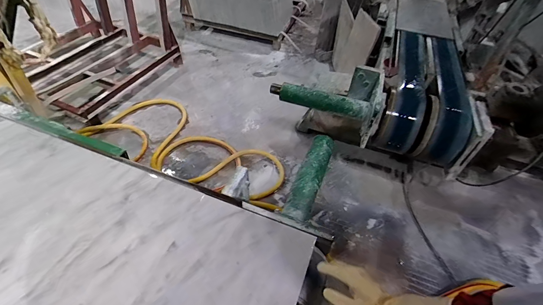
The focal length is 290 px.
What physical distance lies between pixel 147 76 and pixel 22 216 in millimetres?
1777

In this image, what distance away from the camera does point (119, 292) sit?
567 millimetres

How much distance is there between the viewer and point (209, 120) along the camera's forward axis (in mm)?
2075

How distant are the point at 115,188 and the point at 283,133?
143.3cm

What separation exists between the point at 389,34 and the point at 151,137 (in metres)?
1.602

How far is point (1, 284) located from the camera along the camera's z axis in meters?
0.573

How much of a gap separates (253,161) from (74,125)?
3.883 feet

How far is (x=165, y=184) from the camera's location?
2.437 feet

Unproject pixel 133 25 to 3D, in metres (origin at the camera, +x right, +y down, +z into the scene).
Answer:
(-1.077, -0.993, 2.229)

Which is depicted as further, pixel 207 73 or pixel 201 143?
pixel 207 73

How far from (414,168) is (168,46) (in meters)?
2.059

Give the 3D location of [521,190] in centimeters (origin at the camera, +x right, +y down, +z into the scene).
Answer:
(149.4, 22.7, 170.5)

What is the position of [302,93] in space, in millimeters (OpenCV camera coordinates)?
(138, -263, 1270)

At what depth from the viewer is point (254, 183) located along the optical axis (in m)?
1.792

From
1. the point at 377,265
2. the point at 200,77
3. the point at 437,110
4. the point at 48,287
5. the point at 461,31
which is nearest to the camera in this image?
the point at 48,287

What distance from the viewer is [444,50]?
57.34 inches

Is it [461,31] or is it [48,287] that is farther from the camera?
[461,31]

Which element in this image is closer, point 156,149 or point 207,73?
point 156,149

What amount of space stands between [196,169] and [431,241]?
1372mm

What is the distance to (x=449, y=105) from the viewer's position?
1.168m

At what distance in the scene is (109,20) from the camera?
2.388m

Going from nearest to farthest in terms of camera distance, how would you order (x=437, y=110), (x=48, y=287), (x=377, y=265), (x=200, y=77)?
1. (x=48, y=287)
2. (x=437, y=110)
3. (x=377, y=265)
4. (x=200, y=77)

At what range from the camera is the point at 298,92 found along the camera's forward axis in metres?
1.276
